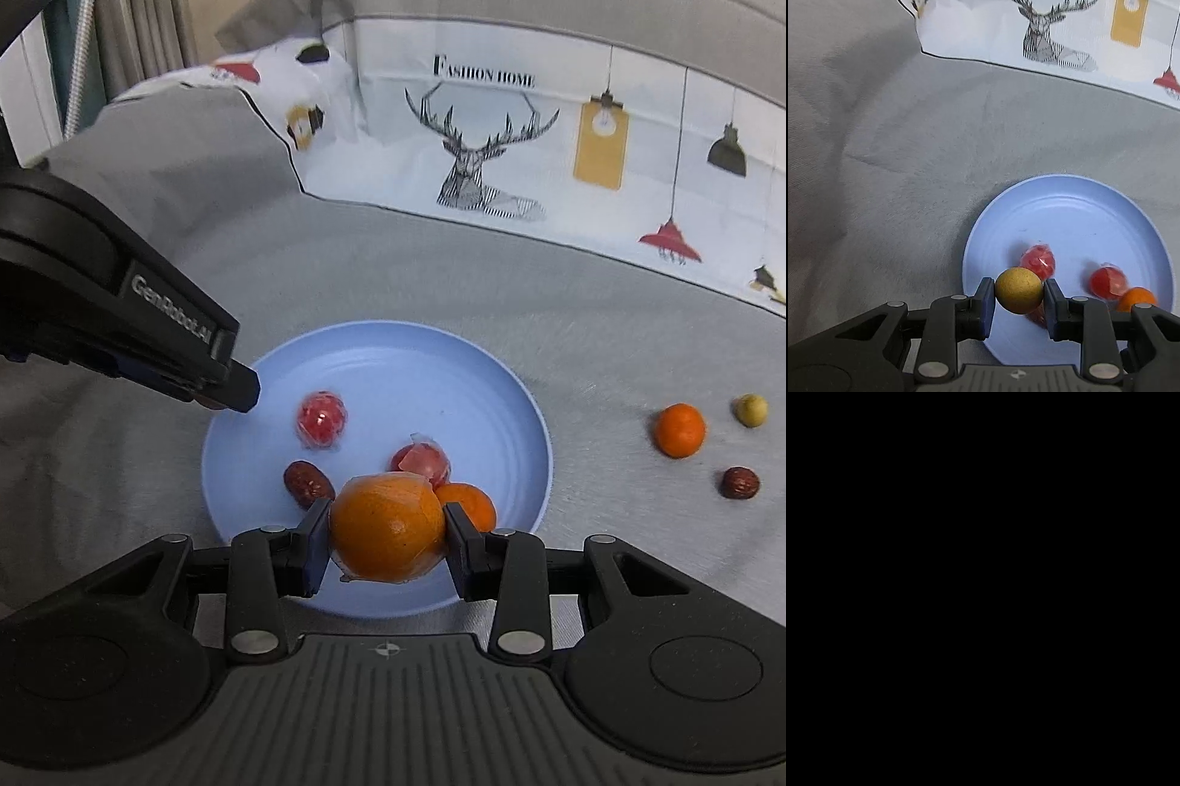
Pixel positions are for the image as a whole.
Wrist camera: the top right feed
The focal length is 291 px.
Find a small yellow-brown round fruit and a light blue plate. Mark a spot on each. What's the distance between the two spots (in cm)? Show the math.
Small yellow-brown round fruit: at (1020, 290), depth ≈ 12.9 cm
Light blue plate: at (1068, 208), depth ≈ 27.8 cm
Offset in the image plane ≈ 6.1 cm
Depth offset = 27.8 - 12.9 = 14.9 cm
Total distance = √(offset in the image plane² + depth offset²) = √(6.1² + 14.9²) = 16.1 cm
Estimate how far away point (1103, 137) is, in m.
0.347
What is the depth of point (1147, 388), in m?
0.051
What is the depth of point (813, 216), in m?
0.185
